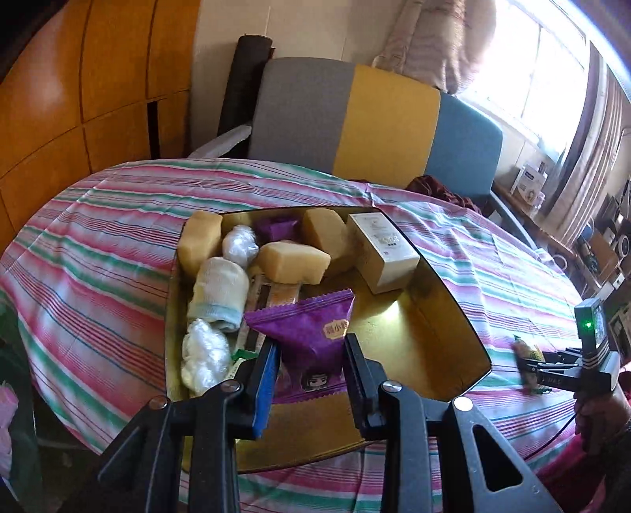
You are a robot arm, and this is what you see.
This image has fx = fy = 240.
<question>Measured side to side, is the white carton @ (x=382, y=248) larger than 3.2 cm? True or false?</question>
<answer>true</answer>
<question>farther from camera: the gold-lined box @ (x=445, y=327) or the purple snack packet @ (x=311, y=336)? Use a full sentence.</question>
<answer>From the camera's viewpoint, the farther of the gold-lined box @ (x=445, y=327) and the purple snack packet @ (x=311, y=336) is the gold-lined box.</answer>
